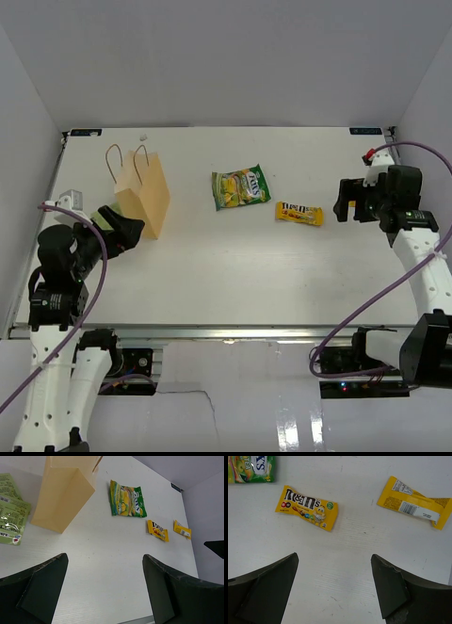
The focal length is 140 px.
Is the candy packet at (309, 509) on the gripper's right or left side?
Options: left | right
left
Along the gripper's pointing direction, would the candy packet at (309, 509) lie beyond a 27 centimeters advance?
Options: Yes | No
No
